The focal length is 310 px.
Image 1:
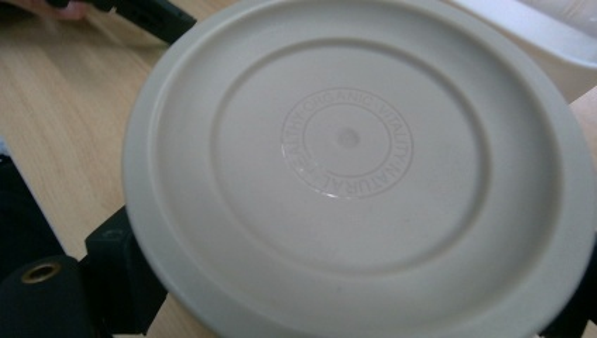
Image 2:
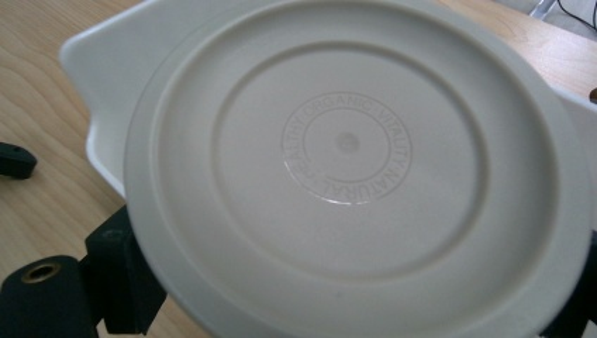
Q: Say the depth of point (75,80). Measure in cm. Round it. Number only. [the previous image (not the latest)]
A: 19
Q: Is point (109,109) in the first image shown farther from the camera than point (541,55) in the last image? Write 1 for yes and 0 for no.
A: 0
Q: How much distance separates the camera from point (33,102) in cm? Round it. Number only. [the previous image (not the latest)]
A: 18
